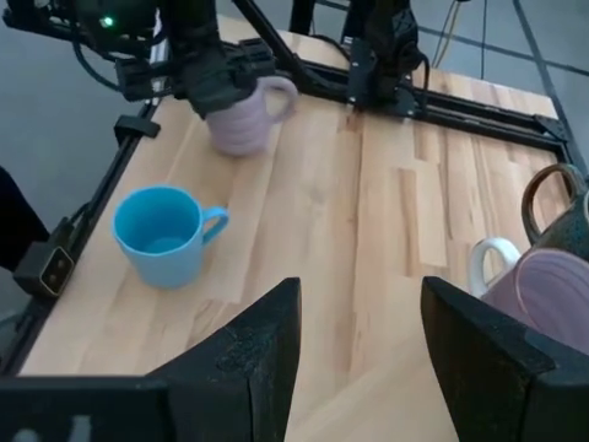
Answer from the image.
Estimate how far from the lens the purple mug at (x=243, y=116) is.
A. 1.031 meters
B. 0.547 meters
B
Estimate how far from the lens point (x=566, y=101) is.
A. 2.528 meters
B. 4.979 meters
A
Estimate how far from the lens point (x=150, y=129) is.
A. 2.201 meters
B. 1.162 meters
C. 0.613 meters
C
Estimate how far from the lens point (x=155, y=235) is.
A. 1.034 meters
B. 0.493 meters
B
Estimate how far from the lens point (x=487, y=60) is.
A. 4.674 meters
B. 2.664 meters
B
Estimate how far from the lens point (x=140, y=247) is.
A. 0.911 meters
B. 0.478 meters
B
